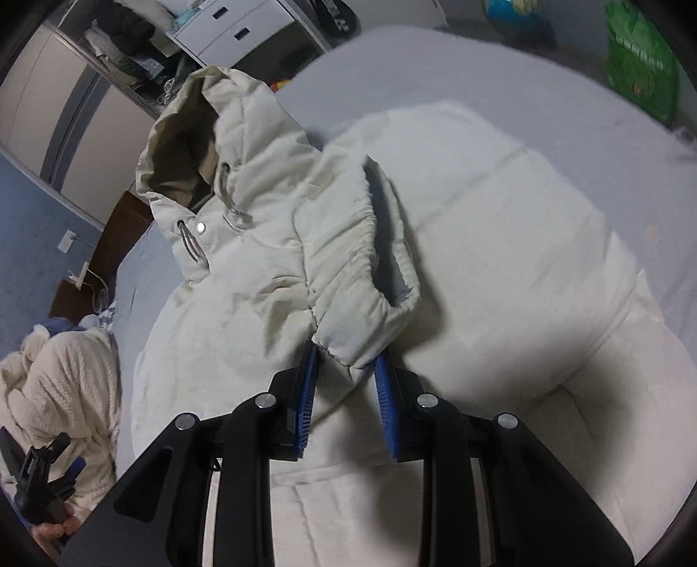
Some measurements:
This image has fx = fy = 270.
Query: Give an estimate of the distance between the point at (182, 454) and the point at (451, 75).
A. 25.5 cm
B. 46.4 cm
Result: B
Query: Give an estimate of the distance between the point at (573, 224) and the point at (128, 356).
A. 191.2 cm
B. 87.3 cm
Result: B
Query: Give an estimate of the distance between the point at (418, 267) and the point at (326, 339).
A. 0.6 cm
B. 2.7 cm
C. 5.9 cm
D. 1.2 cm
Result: C
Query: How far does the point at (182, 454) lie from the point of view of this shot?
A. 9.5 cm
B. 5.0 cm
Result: B
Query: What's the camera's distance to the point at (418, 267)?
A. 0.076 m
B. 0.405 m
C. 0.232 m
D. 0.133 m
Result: D
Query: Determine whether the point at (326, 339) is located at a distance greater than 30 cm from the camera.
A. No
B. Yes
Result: A
